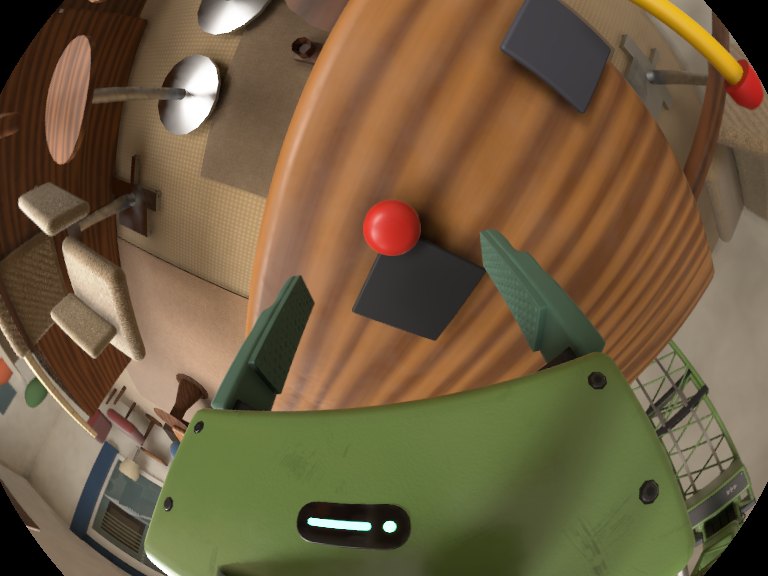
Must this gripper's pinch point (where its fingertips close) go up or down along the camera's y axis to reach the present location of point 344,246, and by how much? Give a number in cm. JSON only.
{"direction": "up", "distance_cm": 2.7}

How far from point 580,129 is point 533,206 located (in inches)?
3.72

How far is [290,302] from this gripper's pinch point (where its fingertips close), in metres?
0.058

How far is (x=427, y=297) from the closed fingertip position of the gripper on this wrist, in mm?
100

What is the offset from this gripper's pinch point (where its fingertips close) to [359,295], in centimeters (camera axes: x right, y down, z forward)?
(-2.7, 1.7, 9.3)

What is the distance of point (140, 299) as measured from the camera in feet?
4.107

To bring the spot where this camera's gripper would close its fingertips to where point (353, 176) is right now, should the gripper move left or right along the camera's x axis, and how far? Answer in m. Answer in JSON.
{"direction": "left", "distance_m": 0.029}

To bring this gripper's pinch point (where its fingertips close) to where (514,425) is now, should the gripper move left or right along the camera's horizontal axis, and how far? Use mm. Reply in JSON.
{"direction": "right", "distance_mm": 18}

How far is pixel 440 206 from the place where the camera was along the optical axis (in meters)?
0.210

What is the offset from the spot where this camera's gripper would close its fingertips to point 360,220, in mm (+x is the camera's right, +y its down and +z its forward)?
(-24, -48, 74)

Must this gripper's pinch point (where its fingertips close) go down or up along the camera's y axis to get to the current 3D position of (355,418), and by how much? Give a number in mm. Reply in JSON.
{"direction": "down", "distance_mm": 36}

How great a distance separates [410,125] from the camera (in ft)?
0.574

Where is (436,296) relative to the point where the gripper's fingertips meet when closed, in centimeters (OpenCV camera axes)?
(4.4, 1.8, 9.0)

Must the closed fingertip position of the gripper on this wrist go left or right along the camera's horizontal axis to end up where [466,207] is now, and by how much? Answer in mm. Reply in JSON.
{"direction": "right", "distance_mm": 67}

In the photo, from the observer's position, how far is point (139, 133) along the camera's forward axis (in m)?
0.712

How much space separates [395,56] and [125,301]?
1.111 metres

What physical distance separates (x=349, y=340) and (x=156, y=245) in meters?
1.488

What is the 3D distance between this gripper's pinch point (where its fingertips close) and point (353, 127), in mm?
123

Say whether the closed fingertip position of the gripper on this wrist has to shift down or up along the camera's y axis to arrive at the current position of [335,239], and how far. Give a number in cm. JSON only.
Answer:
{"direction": "up", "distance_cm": 3.3}

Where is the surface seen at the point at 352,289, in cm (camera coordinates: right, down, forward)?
(-3.1, 0.2, 25.8)
